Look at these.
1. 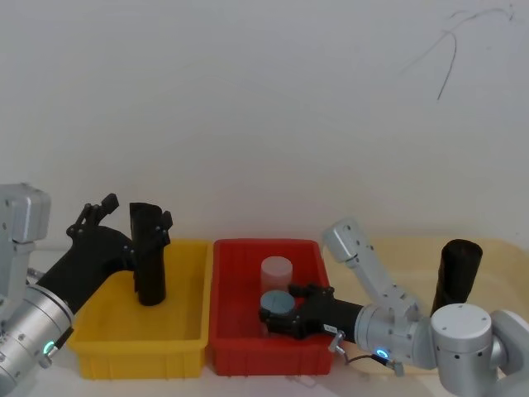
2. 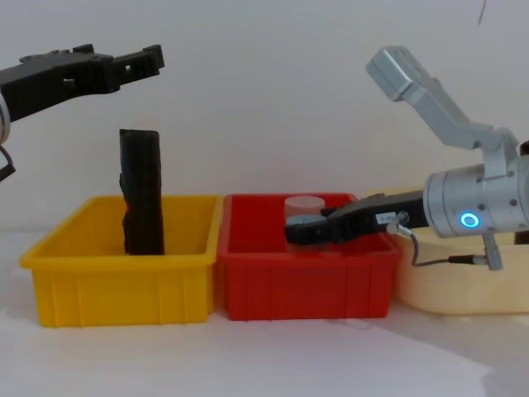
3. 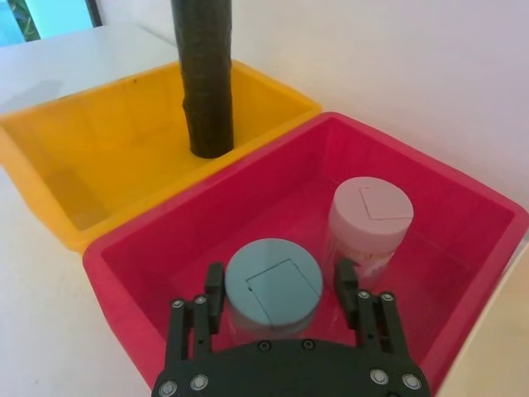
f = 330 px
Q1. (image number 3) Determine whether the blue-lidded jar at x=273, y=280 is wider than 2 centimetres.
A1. Yes.

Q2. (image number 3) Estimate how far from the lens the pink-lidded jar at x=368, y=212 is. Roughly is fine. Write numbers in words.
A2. Twenty centimetres.

